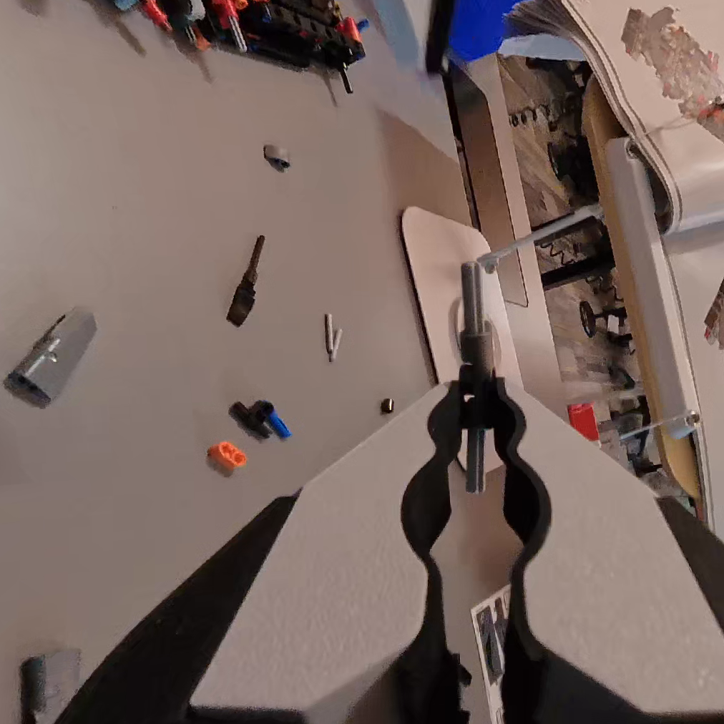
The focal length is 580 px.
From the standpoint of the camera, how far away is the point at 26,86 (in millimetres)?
273

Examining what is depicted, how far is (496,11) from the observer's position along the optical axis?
1.951 ft

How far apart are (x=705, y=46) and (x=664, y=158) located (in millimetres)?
110

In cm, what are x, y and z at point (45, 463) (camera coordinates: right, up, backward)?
(-10.8, -4.0, -23.1)

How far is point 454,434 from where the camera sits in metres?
0.117

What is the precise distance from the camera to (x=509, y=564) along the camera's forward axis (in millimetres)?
471

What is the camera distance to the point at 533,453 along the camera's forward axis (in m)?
0.099

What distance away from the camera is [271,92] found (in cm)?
39.2

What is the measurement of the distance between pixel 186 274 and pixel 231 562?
0.781 ft

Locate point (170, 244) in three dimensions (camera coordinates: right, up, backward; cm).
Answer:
(-8.2, 5.0, -30.2)

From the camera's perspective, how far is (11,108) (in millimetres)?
266

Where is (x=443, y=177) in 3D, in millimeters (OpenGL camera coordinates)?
(84, 165, -558)

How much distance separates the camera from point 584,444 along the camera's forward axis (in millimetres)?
100

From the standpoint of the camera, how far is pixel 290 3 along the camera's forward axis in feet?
1.256
